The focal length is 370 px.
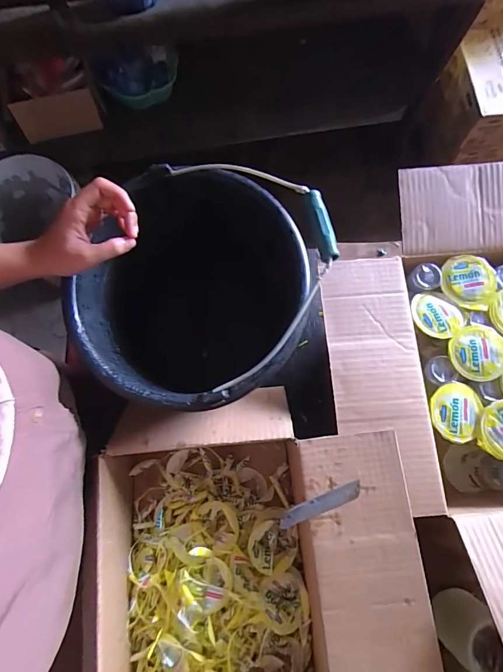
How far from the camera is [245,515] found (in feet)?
1.688

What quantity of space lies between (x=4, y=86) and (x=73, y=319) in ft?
3.459

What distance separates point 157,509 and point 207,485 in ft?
0.253

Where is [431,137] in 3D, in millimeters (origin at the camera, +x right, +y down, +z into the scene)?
(672, -740, 1395)

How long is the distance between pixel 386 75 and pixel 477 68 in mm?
270

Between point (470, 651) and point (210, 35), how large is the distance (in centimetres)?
144.3

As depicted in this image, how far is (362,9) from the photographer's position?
3.079ft

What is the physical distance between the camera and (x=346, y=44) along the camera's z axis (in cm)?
106.1

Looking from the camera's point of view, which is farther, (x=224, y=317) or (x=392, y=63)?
(x=392, y=63)

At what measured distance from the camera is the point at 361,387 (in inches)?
18.47

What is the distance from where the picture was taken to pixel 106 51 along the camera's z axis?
1.074 m

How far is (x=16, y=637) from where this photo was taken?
229 millimetres

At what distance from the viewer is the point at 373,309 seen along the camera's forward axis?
49.9 cm

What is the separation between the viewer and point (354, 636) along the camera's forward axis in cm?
40.1

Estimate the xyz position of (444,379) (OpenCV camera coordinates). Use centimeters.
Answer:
(25.3, 5.7, 48.8)

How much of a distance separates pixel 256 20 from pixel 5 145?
0.843 m

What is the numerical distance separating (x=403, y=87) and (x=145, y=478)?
1.375 meters

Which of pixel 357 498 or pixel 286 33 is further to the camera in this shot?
pixel 286 33

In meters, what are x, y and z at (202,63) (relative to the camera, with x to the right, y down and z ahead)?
(-0.152, -0.848, 1.166)

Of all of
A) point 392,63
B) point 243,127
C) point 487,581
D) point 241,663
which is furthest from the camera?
point 243,127

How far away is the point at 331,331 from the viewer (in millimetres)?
491

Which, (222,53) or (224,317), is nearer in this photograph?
(224,317)

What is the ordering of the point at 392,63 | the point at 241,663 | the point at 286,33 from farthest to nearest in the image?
the point at 392,63 → the point at 286,33 → the point at 241,663
